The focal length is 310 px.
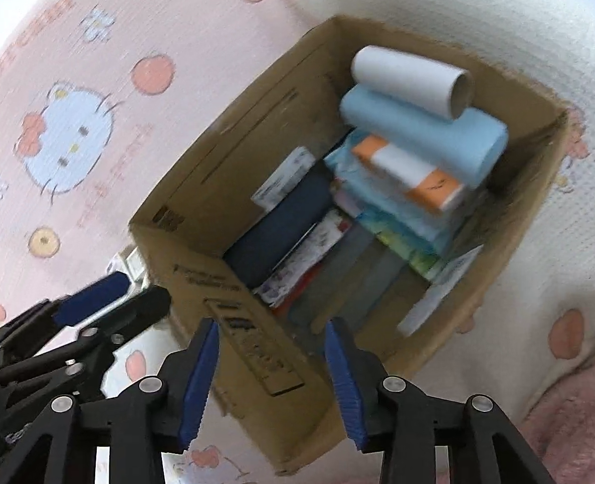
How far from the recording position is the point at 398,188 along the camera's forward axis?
0.268 metres

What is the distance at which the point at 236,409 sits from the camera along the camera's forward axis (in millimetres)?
163

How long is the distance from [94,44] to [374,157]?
0.419 m

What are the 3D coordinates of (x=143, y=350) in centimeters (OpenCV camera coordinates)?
(-26.1, 18.8, 45.8)

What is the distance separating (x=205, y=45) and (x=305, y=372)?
0.464 meters

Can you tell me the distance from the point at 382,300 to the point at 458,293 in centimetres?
16.9

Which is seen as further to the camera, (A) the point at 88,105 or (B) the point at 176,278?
(A) the point at 88,105

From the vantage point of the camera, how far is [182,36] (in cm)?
36.8

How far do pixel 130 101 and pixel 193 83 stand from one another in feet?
0.341

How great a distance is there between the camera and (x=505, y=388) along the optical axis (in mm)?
249

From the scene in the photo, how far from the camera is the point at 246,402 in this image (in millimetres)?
175

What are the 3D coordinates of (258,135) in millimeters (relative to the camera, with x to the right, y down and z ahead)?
(-37, -104, 288)

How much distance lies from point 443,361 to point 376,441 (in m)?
0.275

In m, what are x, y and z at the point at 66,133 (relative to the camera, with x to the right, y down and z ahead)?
(-0.354, -0.170, 0.358)

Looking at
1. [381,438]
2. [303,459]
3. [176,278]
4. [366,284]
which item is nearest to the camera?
[381,438]

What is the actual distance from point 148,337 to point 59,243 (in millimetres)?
241

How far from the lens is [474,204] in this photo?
278mm

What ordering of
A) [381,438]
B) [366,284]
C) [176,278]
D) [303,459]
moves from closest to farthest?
[381,438], [303,459], [176,278], [366,284]

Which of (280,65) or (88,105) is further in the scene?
(88,105)

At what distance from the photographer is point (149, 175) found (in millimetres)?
467

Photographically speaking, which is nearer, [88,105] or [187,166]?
[187,166]

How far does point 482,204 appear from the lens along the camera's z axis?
282 mm

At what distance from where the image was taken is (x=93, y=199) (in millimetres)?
437
